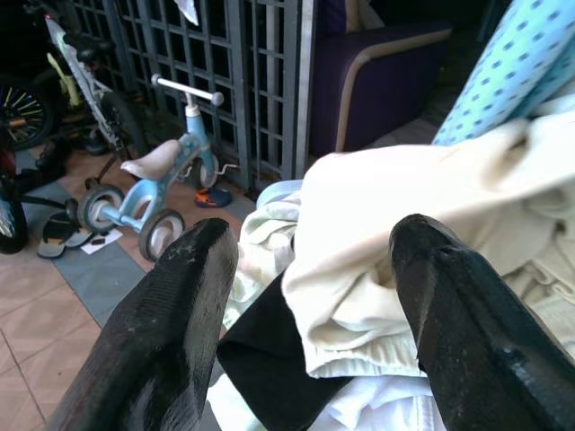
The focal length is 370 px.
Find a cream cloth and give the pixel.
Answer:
[359,224]

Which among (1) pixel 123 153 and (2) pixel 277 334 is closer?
(2) pixel 277 334

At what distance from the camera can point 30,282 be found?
1.060m

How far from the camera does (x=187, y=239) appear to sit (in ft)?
0.275

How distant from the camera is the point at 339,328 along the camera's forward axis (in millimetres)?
184

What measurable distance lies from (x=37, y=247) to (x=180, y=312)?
136.2 centimetres

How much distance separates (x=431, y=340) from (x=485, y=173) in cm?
10.7

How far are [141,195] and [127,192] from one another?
0.742 ft

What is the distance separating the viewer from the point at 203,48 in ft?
4.146

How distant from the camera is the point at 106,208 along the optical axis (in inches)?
46.12

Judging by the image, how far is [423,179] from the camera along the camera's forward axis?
181mm

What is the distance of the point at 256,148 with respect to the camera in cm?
131.7

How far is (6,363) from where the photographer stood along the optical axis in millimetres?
899

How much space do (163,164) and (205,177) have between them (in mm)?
230

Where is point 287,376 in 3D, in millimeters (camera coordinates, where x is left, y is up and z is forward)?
(3, -87, 196)

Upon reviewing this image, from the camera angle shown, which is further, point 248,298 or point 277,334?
point 248,298

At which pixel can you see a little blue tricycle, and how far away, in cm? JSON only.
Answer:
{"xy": [154, 184], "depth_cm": 112.9}

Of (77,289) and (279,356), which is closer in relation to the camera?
(279,356)

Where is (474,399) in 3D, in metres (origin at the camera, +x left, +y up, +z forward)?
(-0.032, -0.032, 0.064)
